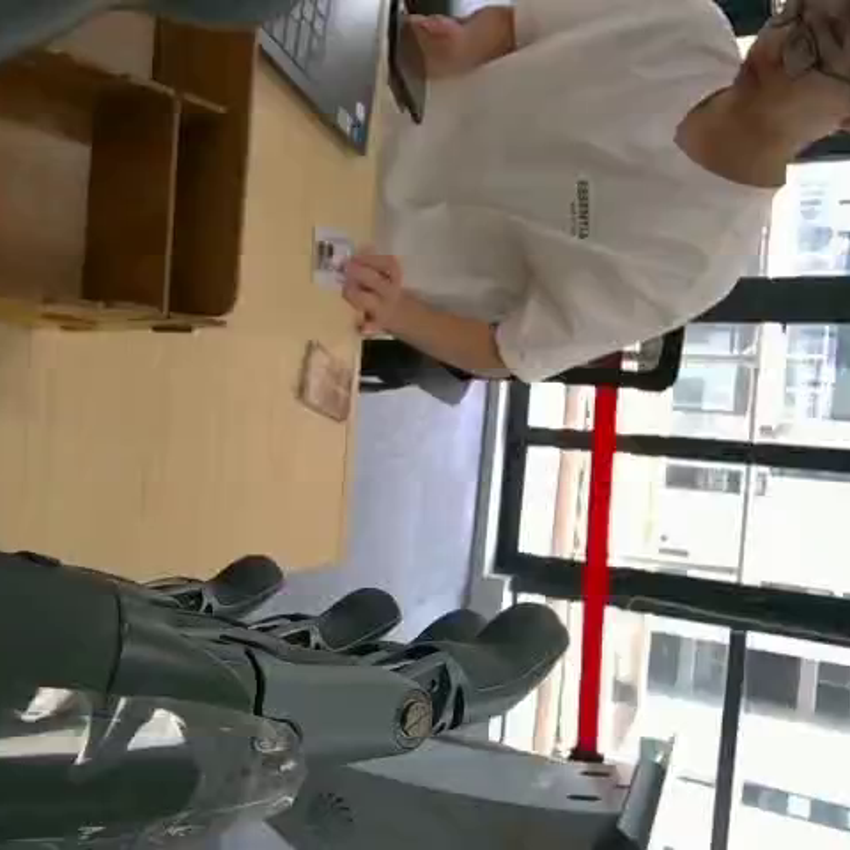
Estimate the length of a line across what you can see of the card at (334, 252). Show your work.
True size ≈ 5.4 cm
Edge pixels: (334, 231), (334, 289)
Size in pixels = 289 − 231 = 58 px
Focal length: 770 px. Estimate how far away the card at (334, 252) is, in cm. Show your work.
Depth = focal length × true size ÷ size in pixels = 770 × 5.4 ÷ 58 = 71.7 cm
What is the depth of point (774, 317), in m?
3.051
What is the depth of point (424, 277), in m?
1.090
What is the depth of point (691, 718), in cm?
327.0
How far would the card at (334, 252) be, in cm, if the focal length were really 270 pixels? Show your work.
Depth = focal length × true size ÷ size in pixels = 270 × 5.4 ÷ 58 = 25.1 cm
